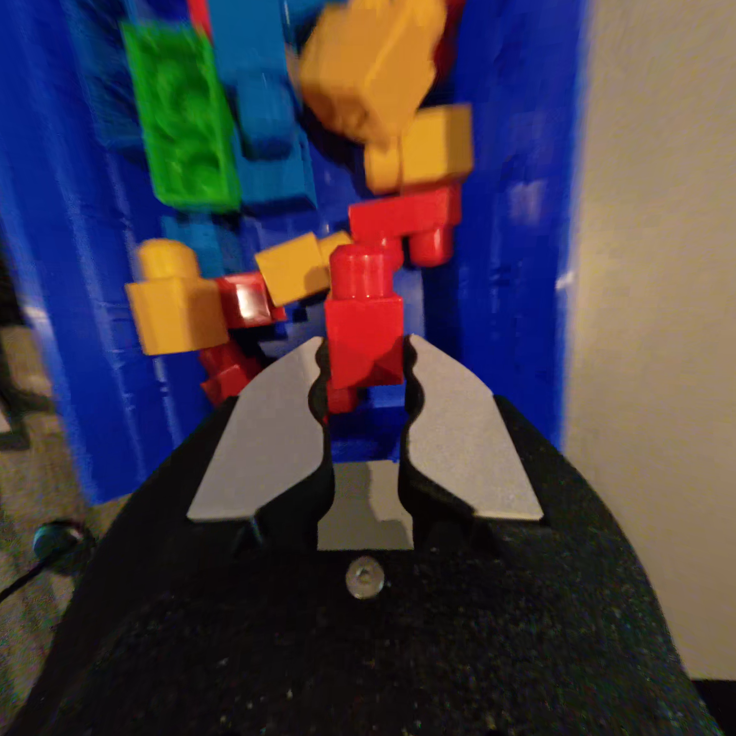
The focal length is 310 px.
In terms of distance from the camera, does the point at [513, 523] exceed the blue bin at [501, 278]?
Nope
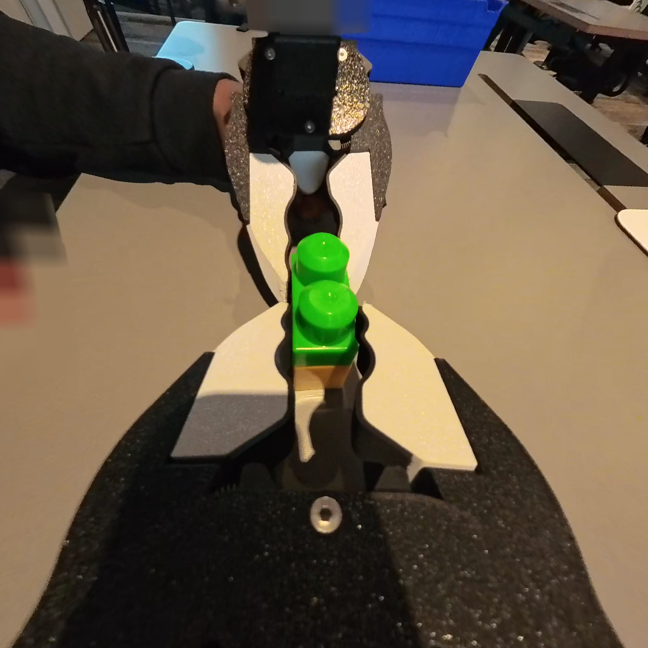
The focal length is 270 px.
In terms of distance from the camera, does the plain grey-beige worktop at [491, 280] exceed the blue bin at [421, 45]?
Nope
